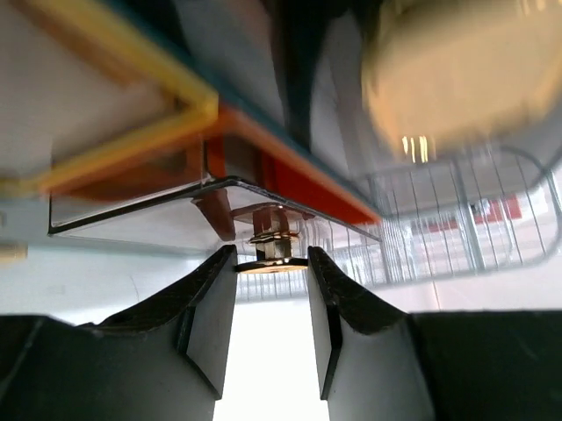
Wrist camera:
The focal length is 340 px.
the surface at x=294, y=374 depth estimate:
39.1 cm.
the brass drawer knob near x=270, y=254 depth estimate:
13.6 cm.
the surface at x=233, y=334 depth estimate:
30.6 cm.
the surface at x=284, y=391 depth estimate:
36.5 cm.
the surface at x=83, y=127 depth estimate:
8.0 cm.
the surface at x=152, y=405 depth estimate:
6.3 cm.
